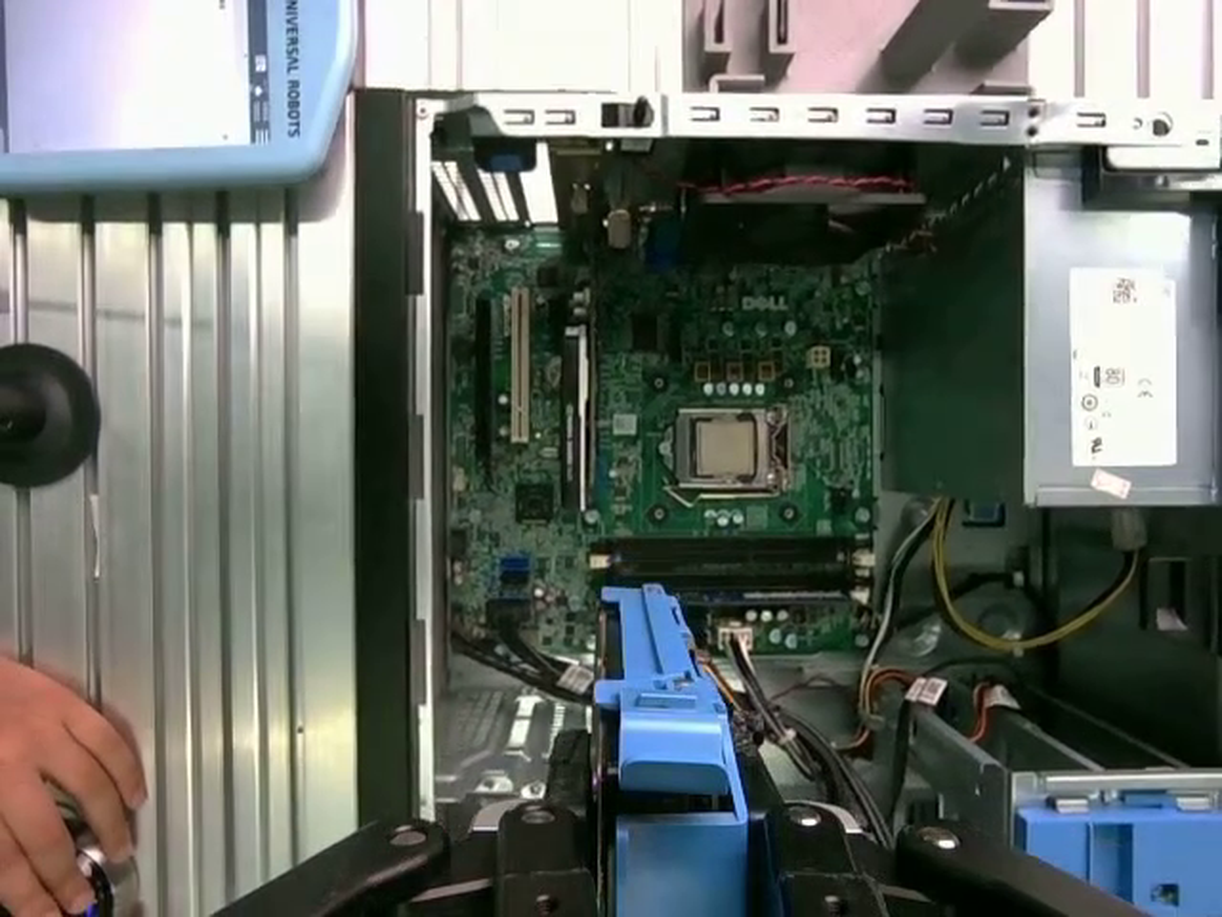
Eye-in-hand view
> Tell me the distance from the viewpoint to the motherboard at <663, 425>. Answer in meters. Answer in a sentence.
The distance between the lens and the motherboard at <663, 425> is 0.434 m.
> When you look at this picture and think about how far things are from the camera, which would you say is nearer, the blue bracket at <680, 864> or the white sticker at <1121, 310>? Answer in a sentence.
Comparing how far the blue bracket at <680, 864> and the white sticker at <1121, 310> are from the camera, the nearer is the blue bracket.
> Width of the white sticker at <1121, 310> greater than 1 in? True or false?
true
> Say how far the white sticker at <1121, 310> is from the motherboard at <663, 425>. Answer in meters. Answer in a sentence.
The straight-line distance between the white sticker at <1121, 310> and the motherboard at <663, 425> is 0.223 m.
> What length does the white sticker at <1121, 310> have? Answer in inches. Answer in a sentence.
The object referred to as the white sticker at <1121, 310> is roughly 3.0 in long.
